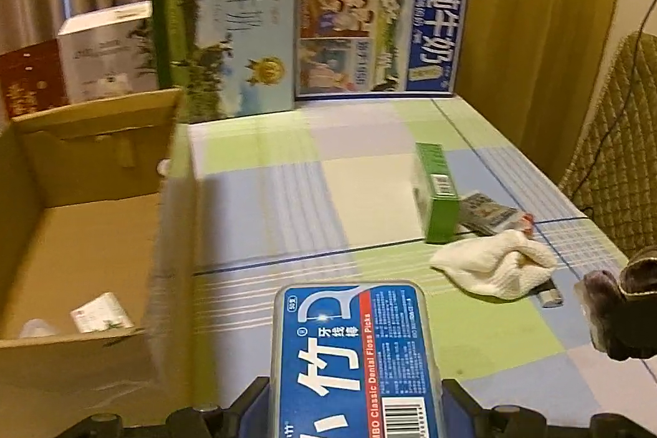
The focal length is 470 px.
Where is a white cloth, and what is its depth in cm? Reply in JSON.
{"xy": [502, 266], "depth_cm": 40.9}
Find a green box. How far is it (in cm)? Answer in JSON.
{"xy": [437, 198], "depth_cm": 44.3}
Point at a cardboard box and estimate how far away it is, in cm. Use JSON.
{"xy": [66, 212], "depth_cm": 47.5}
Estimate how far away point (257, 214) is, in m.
0.499
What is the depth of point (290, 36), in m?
0.606
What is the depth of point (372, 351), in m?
0.149
